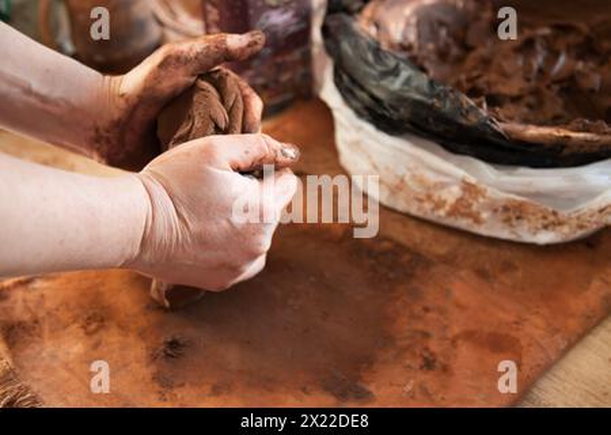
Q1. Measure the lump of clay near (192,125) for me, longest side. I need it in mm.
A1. ~160 mm

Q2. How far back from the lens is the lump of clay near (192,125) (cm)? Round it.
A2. ~73 cm

